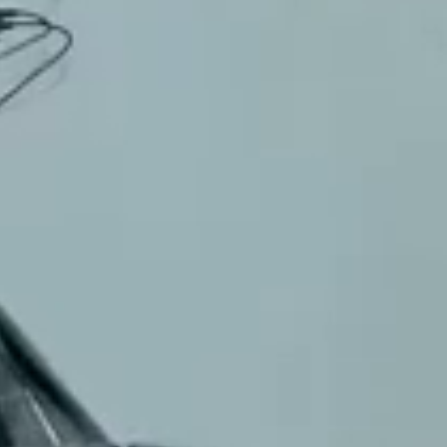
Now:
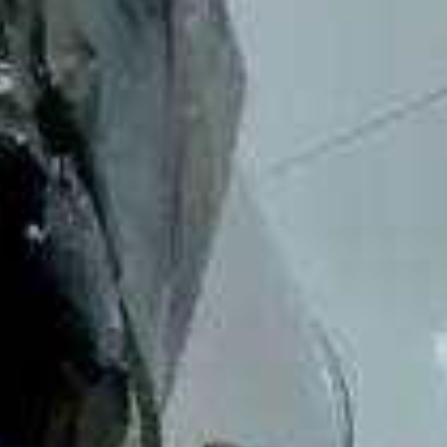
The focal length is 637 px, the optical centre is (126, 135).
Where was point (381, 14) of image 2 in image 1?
[361, 333]
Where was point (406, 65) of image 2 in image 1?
[359, 416]
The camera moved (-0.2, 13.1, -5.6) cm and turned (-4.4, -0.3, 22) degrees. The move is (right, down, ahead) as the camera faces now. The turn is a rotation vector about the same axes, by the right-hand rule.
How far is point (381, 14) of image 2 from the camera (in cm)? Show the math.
Match in image 1: (361, 333)
Lens distortion: too large to triangulate
Depth ≈ 48.6 cm
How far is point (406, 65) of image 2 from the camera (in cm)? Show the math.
Match in image 1: (359, 416)
Lens distortion: too large to triangulate
Depth ≈ 43.8 cm
